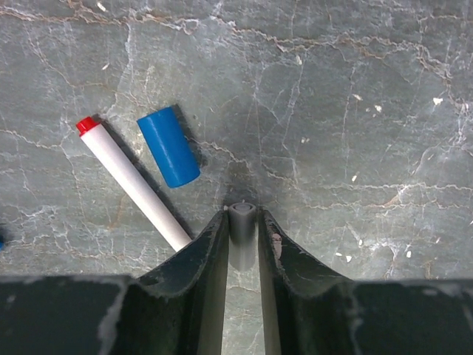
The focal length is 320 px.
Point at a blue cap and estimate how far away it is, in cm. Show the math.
Pixel: (160, 127)
Edge pixels: (154, 113), (186, 184)
Apparent size = sqrt((186 - 154)^2 + (184 - 113)^2) = 78 px
Actual size: about 3.0 cm
Distance from the camera = focal length * actual size / apparent size = 320 * 3.0 / 78 = 12.3 cm
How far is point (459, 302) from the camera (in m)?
0.032
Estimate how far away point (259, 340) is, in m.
0.177
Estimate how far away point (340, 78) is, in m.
0.133
